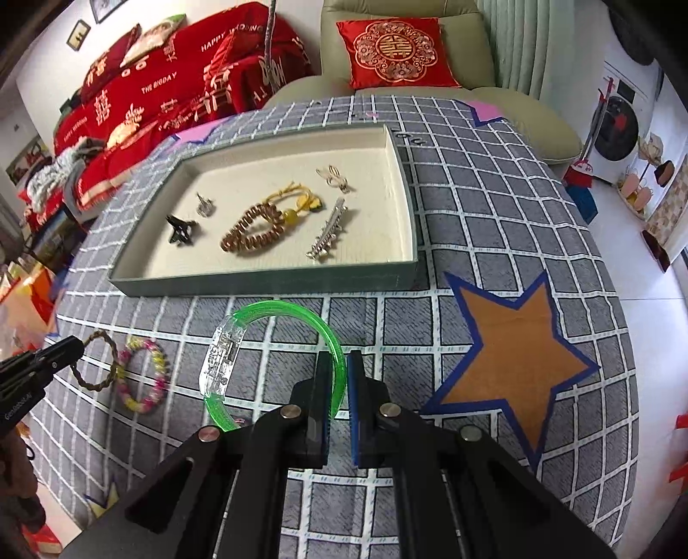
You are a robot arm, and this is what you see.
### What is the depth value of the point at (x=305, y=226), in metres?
0.231 m

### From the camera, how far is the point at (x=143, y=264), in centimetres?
24.1 cm

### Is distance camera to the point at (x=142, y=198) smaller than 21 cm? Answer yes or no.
No

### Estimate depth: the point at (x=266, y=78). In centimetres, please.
67.9 cm

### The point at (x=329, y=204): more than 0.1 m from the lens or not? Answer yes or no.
Yes

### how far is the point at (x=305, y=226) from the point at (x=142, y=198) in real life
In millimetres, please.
327 mm

